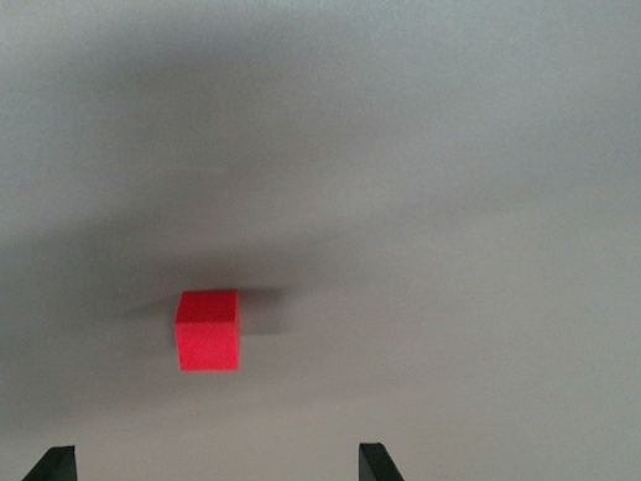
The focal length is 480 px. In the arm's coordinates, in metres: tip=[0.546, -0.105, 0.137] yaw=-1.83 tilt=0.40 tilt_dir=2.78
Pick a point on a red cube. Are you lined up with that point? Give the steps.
Red cube: pixel (207, 314)
Spot straight below the gripper: (240, 263)
Gap right in the picture ≈ -0.018 m
Gap up in the picture ≈ -0.021 m
Picture right, in the arm's axes = (cos(yaw), sin(yaw)) = (cos(-1.83), sin(-1.83)) = (-0.256, -0.967)
Picture up, in the arm's axes = (-sin(yaw), cos(yaw)) = (0.967, -0.256)
Move = gap right · picture right + gap up · picture up = -0.018 · (-0.256, -0.967) + (-0.021) · (0.967, -0.256) = (-0.016, 0.023) m
Goal = tip + move = (0.546, -0.105) + (-0.016, 0.023) = (0.530, -0.082) m
Distance to move = √((-0.016)² + 0.023²) = 0.028 m
Lined up (within 0.02 m)? 0.028 ≥ 0.02, so no
